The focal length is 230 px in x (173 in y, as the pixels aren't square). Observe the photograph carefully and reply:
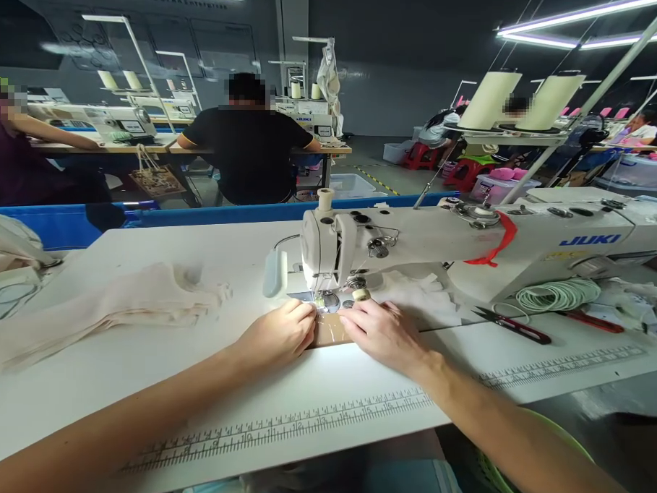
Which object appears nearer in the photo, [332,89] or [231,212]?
[231,212]

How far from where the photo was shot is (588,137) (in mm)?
1741

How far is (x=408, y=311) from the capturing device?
37.8cm

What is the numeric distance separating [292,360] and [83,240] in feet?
3.284

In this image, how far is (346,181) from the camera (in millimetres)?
2350

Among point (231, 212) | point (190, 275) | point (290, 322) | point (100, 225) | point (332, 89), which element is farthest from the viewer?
point (332, 89)

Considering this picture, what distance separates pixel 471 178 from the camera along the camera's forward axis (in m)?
2.739

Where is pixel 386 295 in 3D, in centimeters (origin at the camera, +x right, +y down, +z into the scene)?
(10.1, 11.2, 39.8)

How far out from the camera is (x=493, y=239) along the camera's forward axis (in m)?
0.260

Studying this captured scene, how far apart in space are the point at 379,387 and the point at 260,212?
611mm

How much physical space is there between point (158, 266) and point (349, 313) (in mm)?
338

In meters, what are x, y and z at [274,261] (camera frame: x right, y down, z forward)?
(-0.062, 0.023, 0.261)

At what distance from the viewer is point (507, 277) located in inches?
14.27

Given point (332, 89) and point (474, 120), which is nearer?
point (474, 120)

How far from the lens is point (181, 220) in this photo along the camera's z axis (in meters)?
0.651

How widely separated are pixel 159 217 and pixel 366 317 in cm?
66.8

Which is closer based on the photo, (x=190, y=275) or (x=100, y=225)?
(x=190, y=275)

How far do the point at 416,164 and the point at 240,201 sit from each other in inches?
141.03

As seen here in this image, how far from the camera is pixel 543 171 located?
263.0 centimetres

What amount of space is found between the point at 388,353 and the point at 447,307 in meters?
0.178

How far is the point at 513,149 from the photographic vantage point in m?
2.666

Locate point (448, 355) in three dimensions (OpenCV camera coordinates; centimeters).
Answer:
(16.5, 20.0, 31.3)

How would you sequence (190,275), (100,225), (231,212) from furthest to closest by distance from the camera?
(100,225)
(231,212)
(190,275)
